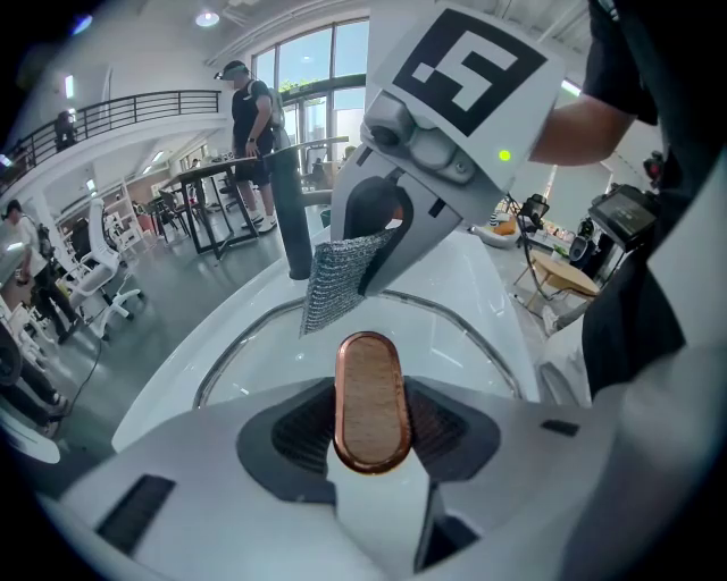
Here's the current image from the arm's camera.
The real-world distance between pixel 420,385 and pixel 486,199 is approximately 11.1 centimetres.
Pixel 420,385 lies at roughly 8.1 centimetres from the camera.
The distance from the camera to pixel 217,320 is 18.9 centimetres.
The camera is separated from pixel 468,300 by 23.5 centimetres.
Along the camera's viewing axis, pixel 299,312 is 21.6 centimetres out.
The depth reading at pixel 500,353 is 16.3 centimetres.
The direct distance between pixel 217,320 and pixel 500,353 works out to 36.5 centimetres.
